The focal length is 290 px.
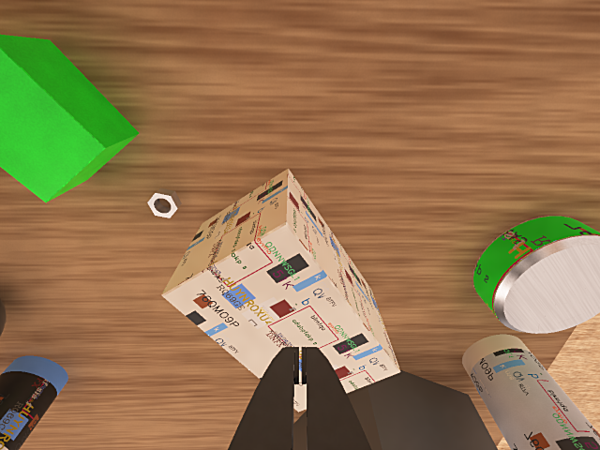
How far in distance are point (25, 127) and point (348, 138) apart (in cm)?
16.1

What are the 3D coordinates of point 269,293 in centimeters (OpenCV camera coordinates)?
(-1.4, 3.3, 13.7)

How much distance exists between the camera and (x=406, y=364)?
27.9 centimetres

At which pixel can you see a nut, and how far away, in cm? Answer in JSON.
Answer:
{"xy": [160, 207], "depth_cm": 19.0}

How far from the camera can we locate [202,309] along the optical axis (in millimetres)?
141

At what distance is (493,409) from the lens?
0.23 meters

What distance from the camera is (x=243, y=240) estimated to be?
13.1cm

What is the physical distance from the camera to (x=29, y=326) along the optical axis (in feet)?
0.80

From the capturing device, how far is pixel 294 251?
126 mm

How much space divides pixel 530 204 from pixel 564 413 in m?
0.15

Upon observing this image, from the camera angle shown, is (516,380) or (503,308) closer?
(503,308)

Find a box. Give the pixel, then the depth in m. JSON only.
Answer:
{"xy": [281, 288], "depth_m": 0.136}

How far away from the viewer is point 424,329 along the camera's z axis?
25.7 centimetres

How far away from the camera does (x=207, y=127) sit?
17.0 cm

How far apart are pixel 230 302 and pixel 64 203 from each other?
14.2 centimetres

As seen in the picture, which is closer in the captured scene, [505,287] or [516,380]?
[505,287]

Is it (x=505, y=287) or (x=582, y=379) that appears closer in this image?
(x=505, y=287)

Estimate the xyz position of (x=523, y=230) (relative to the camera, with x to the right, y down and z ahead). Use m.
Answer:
(0.151, 0.003, 0.196)

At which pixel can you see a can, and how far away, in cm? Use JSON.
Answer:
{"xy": [542, 275], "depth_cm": 18.5}

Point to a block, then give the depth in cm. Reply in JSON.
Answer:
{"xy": [52, 119], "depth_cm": 13.2}

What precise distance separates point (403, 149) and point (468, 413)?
0.27 metres
